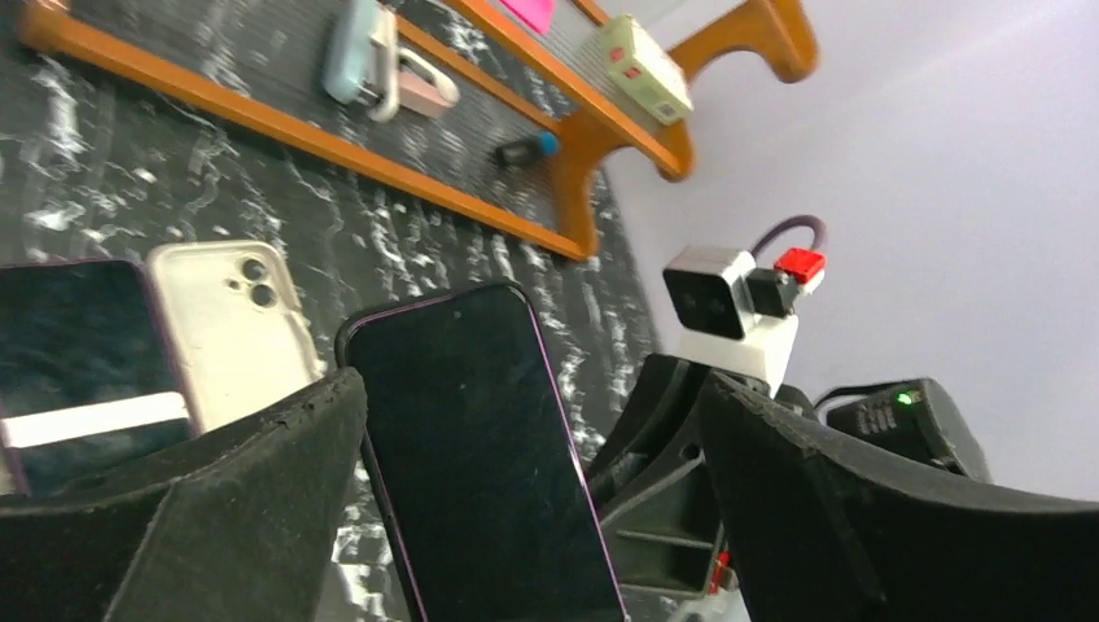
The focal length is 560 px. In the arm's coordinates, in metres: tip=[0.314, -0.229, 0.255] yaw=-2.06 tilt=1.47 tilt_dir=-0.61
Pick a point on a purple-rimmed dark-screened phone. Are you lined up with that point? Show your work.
Purple-rimmed dark-screened phone: pixel (481, 442)
Going straight down, the gripper lands at: (170, 503)
Error right in the image ≈ 0.033 m
Error up in the image ≈ 0.003 m
Image right, in the arm's axes = (cos(yaw), sin(yaw)) = (cos(-2.06), sin(-2.06)) = (-0.470, -0.883)
Image up, in the arm's axes = (-sin(yaw), cos(yaw)) = (0.883, -0.470)
Move = error right × image right + error up × image up = 0.033 × (-0.470, -0.883) + 0.003 × (0.883, -0.470) = (-0.013, -0.031) m
Goal = tip + move = (0.314, -0.229) + (-0.013, -0.031) = (0.301, -0.260) m
Length of the move = √((-0.013)² + (-0.031)²) = 0.034 m
Lined up (within 0.02 m)? 0.034 ≥ 0.02, so no
